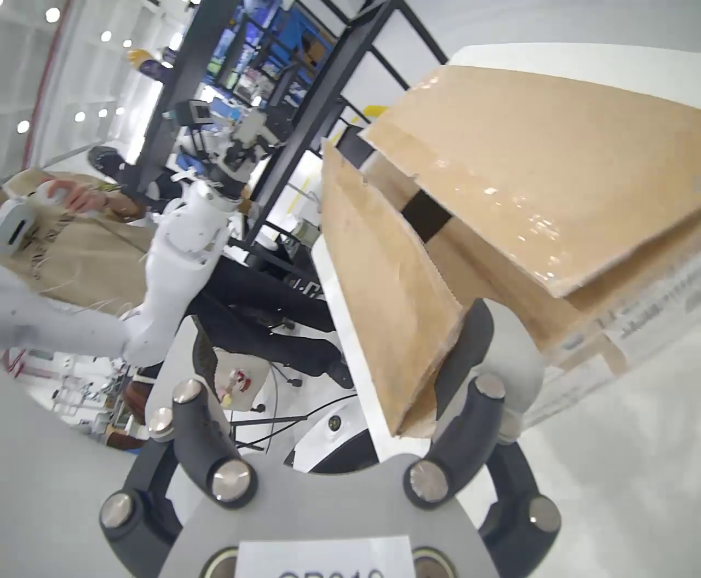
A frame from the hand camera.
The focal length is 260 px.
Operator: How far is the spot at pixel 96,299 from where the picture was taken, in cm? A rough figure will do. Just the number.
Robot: 63
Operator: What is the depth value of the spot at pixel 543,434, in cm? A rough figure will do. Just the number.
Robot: 24
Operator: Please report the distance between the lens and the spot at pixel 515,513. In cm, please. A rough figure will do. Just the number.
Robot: 6
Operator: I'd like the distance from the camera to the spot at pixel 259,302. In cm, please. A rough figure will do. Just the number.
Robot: 95
